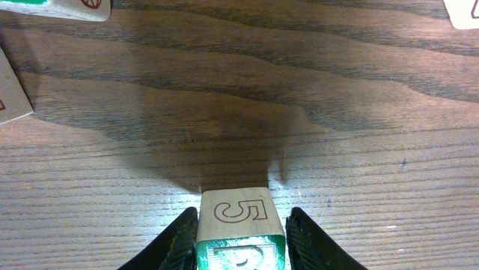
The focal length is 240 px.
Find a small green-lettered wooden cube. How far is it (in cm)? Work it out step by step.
Position in the image: (240, 237)
Endpoints: (198, 228), (282, 228)
Span in the image = 282 - 198 = 84 px
Physical span ≈ 2.9 cm
Distance = focal length · physical span / span in the image = 240 · 2.9 / 84 = 8.3 cm
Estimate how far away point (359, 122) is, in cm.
10.2
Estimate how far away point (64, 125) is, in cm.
9.3
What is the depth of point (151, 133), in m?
0.097
